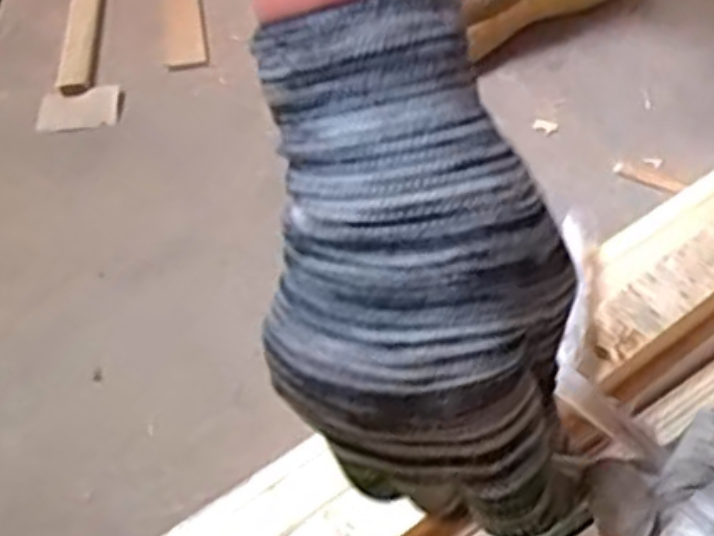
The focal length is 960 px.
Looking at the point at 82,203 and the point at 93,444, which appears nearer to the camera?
the point at 93,444

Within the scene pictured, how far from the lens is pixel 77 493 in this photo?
22.49 inches

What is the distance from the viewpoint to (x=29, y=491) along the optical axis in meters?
0.575

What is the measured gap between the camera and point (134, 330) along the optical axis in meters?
0.629

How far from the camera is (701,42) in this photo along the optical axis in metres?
0.742

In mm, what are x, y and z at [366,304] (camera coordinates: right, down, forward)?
(3, 9, 254)

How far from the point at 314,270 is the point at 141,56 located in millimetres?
570

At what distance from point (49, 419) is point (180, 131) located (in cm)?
24.3

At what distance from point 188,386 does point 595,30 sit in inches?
16.78

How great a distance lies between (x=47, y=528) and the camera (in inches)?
22.13

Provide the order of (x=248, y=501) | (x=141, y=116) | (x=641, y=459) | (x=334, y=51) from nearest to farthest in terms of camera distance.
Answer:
1. (x=334, y=51)
2. (x=641, y=459)
3. (x=248, y=501)
4. (x=141, y=116)

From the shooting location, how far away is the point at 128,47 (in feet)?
2.604

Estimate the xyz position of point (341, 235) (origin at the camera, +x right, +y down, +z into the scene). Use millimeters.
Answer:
(-4, -9, 261)

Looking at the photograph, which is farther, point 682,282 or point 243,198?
point 243,198

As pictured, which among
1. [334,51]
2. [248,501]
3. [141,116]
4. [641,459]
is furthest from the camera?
[141,116]

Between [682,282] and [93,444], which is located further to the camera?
[93,444]

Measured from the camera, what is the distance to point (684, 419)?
0.402 m

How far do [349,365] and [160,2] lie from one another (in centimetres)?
65.4

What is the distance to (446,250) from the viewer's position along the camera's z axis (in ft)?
0.805

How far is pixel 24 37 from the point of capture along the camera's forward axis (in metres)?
0.815

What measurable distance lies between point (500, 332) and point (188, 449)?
0.370 m

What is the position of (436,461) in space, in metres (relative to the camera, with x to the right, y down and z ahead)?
(0.022, 0.050, 0.259)

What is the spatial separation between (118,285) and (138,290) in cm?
1.6
